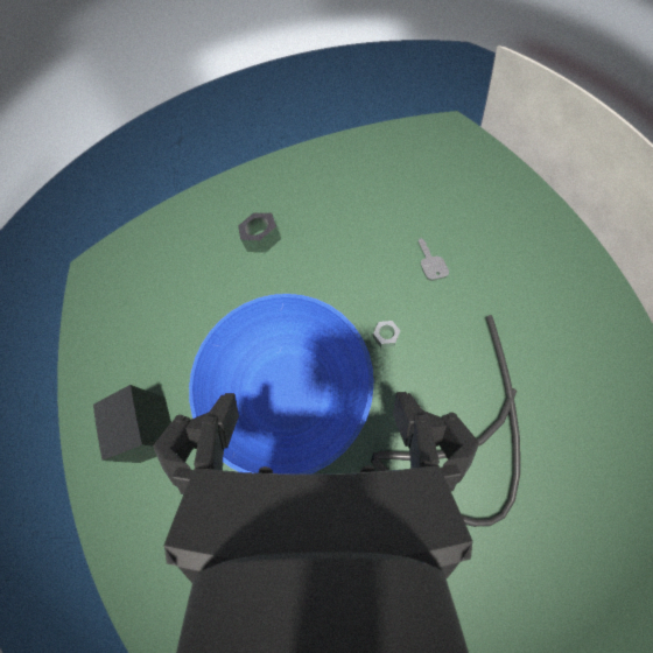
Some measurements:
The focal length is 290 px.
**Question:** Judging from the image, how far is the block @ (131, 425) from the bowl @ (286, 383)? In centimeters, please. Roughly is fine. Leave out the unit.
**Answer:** 13

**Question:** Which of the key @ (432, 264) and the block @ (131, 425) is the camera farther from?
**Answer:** key

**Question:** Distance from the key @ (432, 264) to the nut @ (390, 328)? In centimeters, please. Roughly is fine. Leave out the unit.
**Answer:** 8

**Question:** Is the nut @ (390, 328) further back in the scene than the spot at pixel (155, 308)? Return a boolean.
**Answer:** False

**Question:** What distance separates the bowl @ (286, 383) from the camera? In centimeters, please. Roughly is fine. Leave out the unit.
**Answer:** 23

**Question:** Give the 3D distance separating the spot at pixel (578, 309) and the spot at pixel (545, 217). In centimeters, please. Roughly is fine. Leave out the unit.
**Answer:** 13

